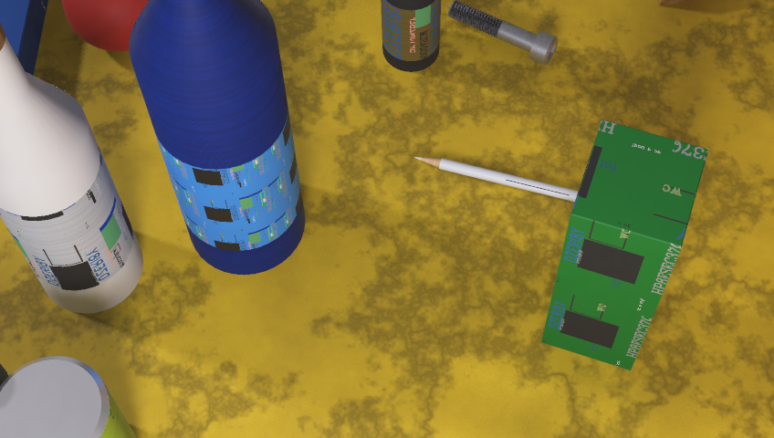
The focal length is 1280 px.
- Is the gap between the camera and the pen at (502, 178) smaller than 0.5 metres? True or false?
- false
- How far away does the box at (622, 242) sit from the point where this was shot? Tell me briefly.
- The box at (622, 242) appears at a camera distance of 0.754 metres.
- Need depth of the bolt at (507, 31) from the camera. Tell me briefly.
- Looking through the camera, the bolt at (507, 31) is about 1.025 metres away.
